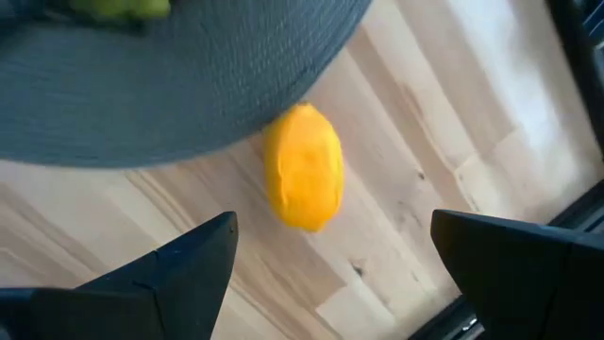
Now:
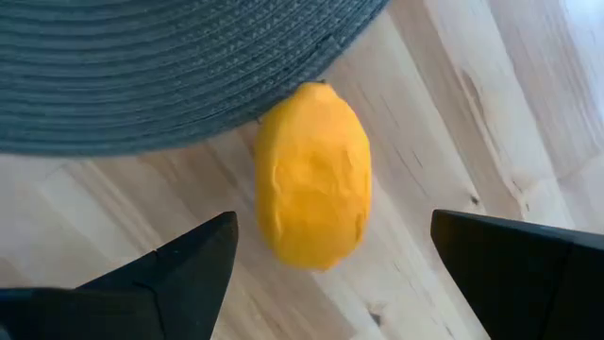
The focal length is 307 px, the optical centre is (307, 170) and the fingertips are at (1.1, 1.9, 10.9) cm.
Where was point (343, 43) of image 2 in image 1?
[317, 73]
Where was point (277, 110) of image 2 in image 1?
[275, 124]
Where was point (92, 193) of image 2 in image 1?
[144, 193]
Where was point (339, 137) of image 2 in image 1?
[320, 140]
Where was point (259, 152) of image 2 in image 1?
[265, 154]
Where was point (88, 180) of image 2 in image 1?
[141, 184]
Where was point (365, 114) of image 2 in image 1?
[337, 123]
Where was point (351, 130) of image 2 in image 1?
[327, 134]
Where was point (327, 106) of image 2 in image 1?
[310, 119]
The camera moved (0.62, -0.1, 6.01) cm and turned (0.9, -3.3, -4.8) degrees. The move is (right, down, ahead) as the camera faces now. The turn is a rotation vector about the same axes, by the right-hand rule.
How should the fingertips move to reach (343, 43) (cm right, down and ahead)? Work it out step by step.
Same point in image 1: (317, 73)
Lens distortion: small
With the camera's turn undone = (317, 73) rotated by (-0.9, 3.3, 4.8) degrees = (343, 80)
Shift in y = 80 − 43 = 37 px
Pixels from centre = 80 − 170 = -90 px
Depth = (focal length × move down − pixels from centre × move ahead) ÷ shift = (307 × (-0.1) − (-90) × 6.01) ÷ 37 = (-30.7 − (-540.9)) ÷ 37 = 510.2 ÷ 37 = 13.8 cm
Right of the camera = (x − centre x) × depth ÷ focal length = (343 − 307) × 13.8 ÷ 307 = 1.6 cm
Down from the camera = (y − centre y) × depth ÷ focal length = (43 − 170) × 13.8 ÷ 307 = -5.7 cm
From the fingertips = (right, down, depth) − fingertips = (1.6, -5.7, 13.8) − (1.1, 1.9, 10.9) = (0.5, -7.6, 2.9) cm
If I closed now, would that point be between the fingertips? no
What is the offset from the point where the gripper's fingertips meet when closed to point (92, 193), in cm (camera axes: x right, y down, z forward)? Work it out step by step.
Same point in image 1: (144, 193)
Lens distortion: small
With the camera's turn undone = (144, 193) rotated by (-0.9, 3.3, 4.8) degrees = (164, 185)
Shift in x = 164 − 92 = 72 px
Pixels from centre = 164 − 307 = -143 px
Depth = (focal length × move right − pixels from centre × move ahead) ÷ shift = (307 × 0.62 − (-143) × 6.01) ÷ 72 = (190.34 − (-859.43)) ÷ 72 = 1049.77 ÷ 72 = 14.6 cm
Right of the camera ≈ -10.4 cm
Down from the camera ≈ 1.1 cm
From the fingertips = (right, down, depth) − fingertips = (-10.4, 1.1, 14.6) − (1.1, 1.9, 10.9) = (-11.5, -0.8, 3.7) cm
If I closed now, would that point be between the fingertips? no
